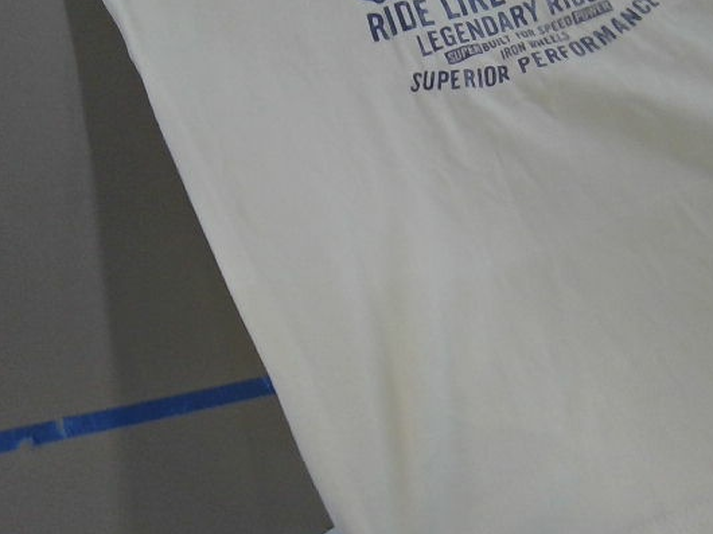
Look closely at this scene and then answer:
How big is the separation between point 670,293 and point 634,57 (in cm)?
13.1

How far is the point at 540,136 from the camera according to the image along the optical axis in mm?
318

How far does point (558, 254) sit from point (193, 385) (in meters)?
0.195

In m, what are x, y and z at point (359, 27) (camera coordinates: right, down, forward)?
(0.002, -0.128, 0.340)

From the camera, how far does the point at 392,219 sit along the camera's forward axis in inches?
11.62

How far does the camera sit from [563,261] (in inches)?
11.95

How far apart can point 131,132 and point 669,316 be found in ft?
0.927

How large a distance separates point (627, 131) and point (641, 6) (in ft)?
0.295

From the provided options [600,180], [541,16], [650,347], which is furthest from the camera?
[541,16]

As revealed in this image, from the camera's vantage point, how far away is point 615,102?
1.080 ft

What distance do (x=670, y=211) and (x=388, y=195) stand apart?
0.483ft

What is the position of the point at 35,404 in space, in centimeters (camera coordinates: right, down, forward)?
(-15.8, 6.8, 30.3)

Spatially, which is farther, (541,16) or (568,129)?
(541,16)

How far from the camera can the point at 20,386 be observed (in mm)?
302

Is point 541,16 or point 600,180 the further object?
point 541,16

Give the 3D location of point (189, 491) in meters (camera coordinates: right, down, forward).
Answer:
(-0.087, 0.116, 0.317)

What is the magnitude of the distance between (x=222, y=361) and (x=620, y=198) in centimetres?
22.0

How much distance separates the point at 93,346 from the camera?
312 millimetres

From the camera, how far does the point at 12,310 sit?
0.303 meters

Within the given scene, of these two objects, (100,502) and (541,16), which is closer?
(100,502)

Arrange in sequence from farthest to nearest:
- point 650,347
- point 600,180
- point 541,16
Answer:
1. point 541,16
2. point 600,180
3. point 650,347

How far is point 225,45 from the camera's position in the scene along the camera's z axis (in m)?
0.316

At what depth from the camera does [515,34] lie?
344 mm
